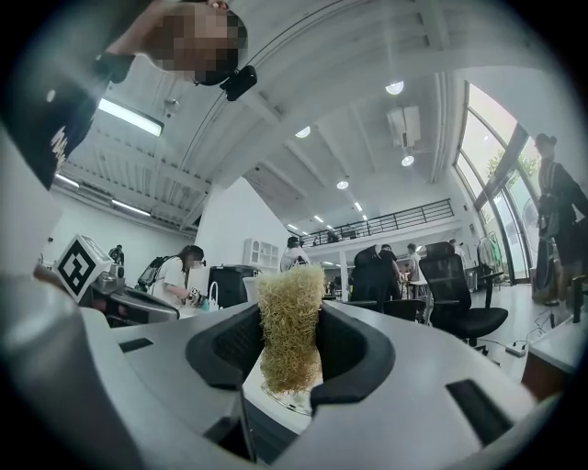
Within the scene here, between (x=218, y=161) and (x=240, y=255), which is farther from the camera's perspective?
(x=240, y=255)

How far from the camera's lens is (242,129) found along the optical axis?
4.868 feet

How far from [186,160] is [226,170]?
0.772 meters

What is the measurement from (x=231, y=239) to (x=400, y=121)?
19.181 ft

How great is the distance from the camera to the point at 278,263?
13.046 ft

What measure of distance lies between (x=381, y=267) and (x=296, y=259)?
43.48 inches

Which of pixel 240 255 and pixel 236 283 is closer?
pixel 236 283

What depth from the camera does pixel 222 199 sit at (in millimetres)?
2217

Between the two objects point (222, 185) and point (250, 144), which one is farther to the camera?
point (222, 185)

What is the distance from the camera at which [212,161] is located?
1.940m

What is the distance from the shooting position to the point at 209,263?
6.064 feet

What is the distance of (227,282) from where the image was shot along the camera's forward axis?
5.497 ft

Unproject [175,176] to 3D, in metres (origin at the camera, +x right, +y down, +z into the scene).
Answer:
(-2.077, -1.008, 1.973)

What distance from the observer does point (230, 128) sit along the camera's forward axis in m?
1.454

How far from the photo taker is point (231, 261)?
118.21 inches

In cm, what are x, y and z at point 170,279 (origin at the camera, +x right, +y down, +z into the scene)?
(-125.2, 48.4, 112.9)

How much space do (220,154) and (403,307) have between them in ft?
9.324

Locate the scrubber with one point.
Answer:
(290,311)
